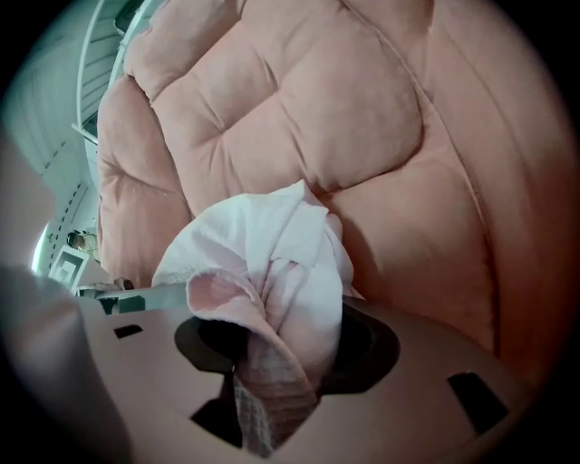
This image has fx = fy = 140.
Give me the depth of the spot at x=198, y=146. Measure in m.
0.168
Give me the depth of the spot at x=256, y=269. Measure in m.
0.089
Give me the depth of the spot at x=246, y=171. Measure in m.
0.164
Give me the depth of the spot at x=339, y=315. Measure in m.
0.070
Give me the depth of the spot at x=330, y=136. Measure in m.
0.106
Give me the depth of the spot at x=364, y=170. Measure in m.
0.110
